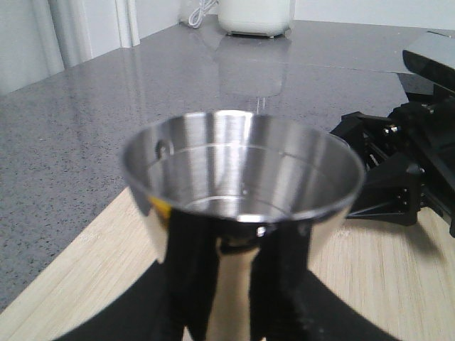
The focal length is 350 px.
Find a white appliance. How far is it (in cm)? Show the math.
Pixel: (267, 18)
Opposite edges: (218, 18), (292, 18)
Size in the image = 292 - 218 = 74 px
Real size ~ 20.4 cm
Distance = focal length * real size / size in the image = 350 * 20.4 / 74 = 96.5 cm
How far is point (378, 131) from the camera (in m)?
0.305
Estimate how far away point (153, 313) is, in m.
0.064
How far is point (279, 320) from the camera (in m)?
0.079
